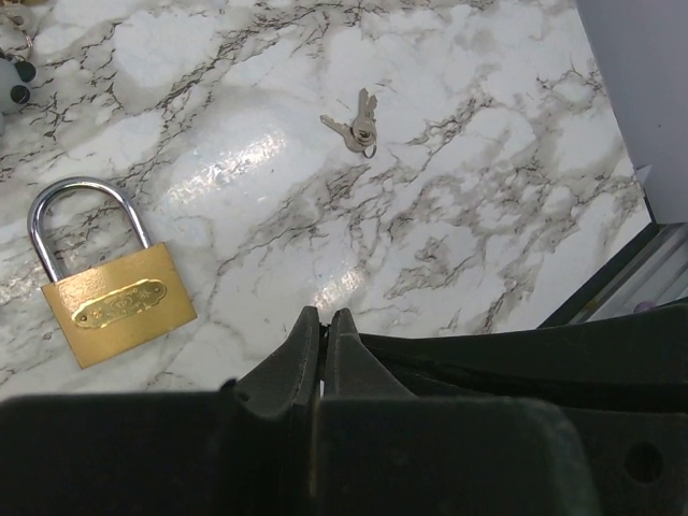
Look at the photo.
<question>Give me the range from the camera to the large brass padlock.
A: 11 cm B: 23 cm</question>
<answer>B: 23 cm</answer>
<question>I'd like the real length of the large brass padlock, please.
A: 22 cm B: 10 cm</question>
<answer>B: 10 cm</answer>
